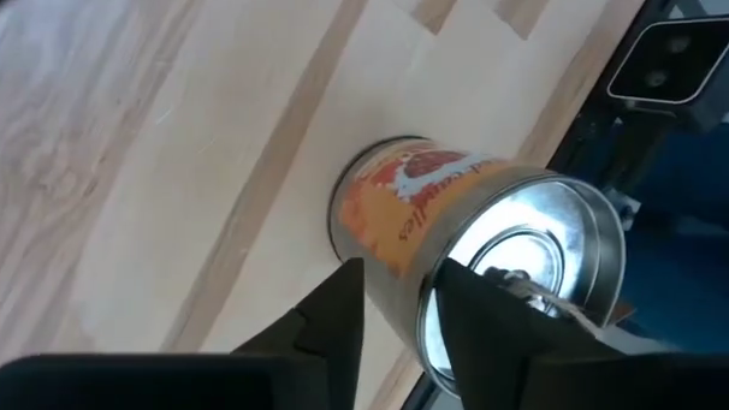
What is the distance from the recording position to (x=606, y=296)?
5.82 inches

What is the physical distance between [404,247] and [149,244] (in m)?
0.11

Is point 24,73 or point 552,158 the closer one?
point 24,73

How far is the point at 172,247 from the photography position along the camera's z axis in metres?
0.17

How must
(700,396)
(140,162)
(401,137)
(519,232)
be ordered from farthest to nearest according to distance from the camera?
(401,137) → (140,162) → (519,232) → (700,396)

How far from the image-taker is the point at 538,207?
13.1 cm

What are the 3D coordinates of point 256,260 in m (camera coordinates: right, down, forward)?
(-0.051, 0.026, 0.185)

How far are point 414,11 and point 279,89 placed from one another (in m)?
0.08

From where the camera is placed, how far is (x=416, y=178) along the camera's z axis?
146 mm

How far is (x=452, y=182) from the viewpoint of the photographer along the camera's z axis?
0.13 m

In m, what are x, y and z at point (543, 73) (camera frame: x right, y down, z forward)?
(0.107, -0.078, 0.231)

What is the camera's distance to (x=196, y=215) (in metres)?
0.17

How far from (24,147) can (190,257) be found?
0.07m

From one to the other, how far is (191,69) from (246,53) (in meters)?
0.02

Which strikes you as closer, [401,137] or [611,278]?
[611,278]

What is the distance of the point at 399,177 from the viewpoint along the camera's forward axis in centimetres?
15.5

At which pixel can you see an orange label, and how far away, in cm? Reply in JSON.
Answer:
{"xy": [398, 209], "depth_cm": 14.1}

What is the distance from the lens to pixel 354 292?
0.272 feet
